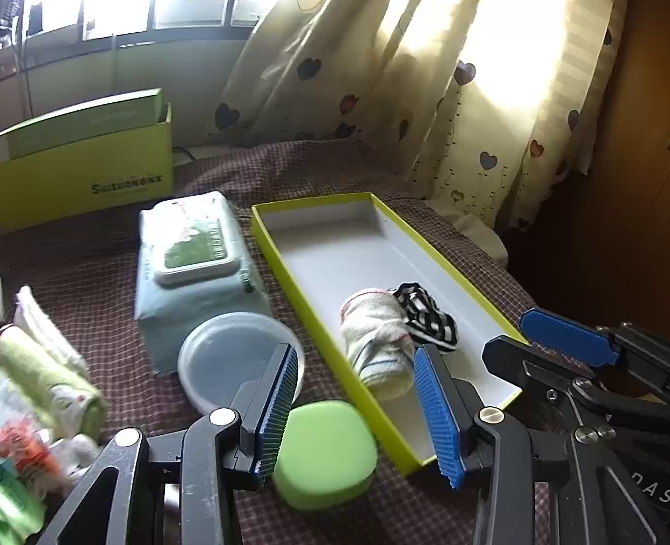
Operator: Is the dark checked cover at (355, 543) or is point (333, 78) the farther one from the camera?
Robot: Point (333, 78)
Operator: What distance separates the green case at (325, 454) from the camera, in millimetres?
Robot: 142 mm
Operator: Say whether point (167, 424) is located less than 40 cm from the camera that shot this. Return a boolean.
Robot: True
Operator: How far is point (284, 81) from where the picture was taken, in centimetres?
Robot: 49.2 cm
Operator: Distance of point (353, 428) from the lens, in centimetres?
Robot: 15.5 cm
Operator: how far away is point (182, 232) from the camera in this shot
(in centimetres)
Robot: 23.4 cm
